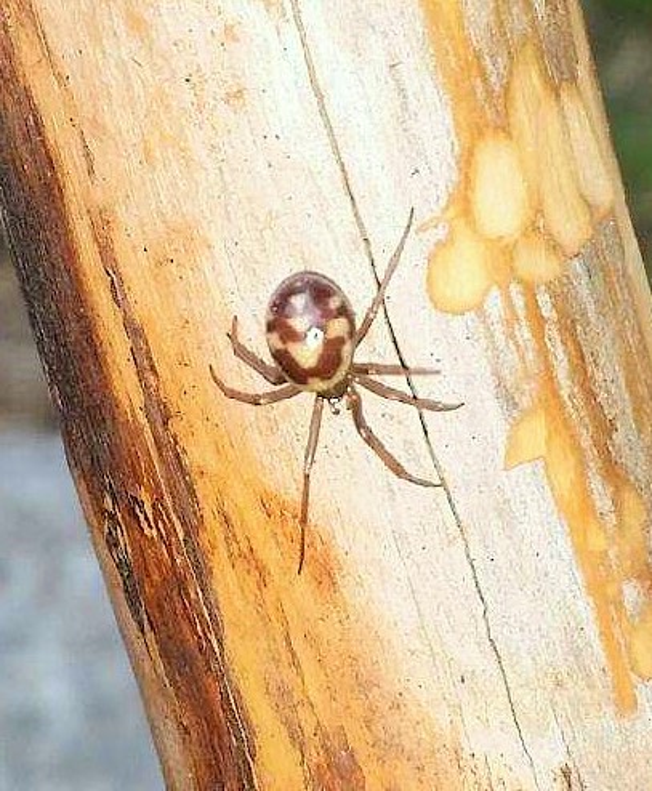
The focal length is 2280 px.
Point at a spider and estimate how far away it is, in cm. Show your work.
Location: (326, 362)
Edge pixels: (300, 570), (303, 273)
Apparent span = sqrt((303 - 300)^2 + (570 - 273)^2) = 297 px
True span ≈ 2.1 cm
Depth = focal length * true span / apparent span = 2280 * 2.1 / 297 = 16.1 cm
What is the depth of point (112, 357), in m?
0.163
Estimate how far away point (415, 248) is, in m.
0.158
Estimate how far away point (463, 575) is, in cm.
16.2
